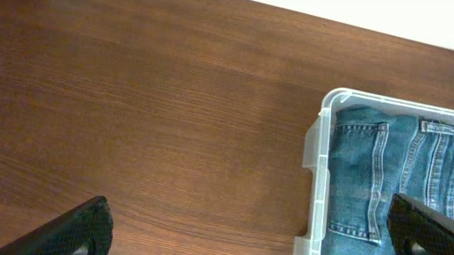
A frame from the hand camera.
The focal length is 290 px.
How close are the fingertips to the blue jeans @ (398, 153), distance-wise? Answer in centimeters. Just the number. 31.7
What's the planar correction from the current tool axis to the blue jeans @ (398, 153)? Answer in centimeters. right by 18.2 / down by 13.2
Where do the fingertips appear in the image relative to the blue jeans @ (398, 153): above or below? below
